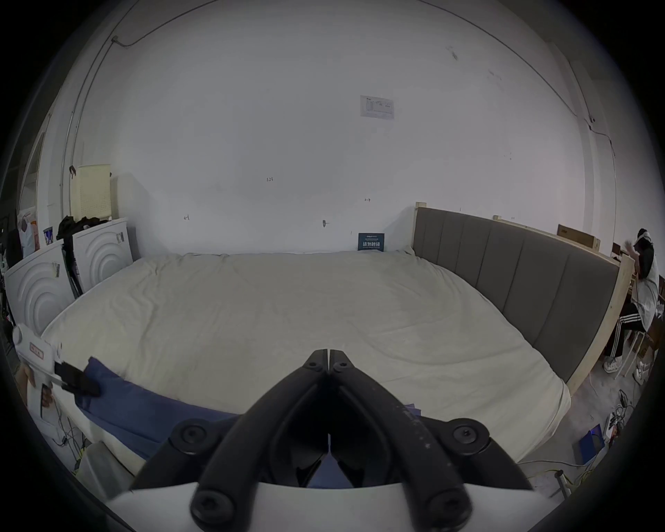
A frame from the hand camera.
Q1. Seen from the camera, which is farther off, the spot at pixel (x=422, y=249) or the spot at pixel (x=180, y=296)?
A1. The spot at pixel (x=422, y=249)

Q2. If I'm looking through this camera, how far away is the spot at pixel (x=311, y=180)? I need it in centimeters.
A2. 113.0 centimeters

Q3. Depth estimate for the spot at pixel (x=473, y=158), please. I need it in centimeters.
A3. 111.7 centimeters

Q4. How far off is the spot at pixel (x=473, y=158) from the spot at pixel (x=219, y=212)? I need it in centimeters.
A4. 190.8 centimeters

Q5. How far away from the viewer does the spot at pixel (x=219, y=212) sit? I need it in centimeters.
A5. 113.2 centimeters

